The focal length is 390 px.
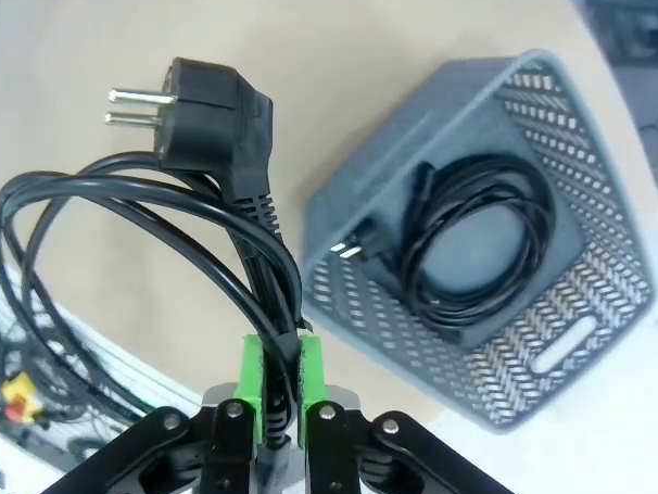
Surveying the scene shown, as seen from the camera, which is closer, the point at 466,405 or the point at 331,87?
the point at 331,87

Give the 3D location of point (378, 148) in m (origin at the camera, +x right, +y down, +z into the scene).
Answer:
(0.036, -0.072, 0.280)

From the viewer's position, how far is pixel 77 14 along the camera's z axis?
0.789 feet

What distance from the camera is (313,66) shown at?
0.961ft

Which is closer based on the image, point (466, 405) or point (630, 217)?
point (630, 217)

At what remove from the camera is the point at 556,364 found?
1.172 feet

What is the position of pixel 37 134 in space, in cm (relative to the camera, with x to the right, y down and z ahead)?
(-26.7, -10.5, 28.2)

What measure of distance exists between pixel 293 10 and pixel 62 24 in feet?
0.66

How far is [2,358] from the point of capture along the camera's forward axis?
0.56 m

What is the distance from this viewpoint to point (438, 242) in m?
0.38

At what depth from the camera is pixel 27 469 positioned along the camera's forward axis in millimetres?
719

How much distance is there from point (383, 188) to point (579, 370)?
29.7 centimetres

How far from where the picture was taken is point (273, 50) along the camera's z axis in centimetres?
28.3

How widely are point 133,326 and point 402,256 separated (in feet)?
0.96

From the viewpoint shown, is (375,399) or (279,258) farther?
(375,399)

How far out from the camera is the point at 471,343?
447 mm

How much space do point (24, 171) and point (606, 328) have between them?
60.3cm
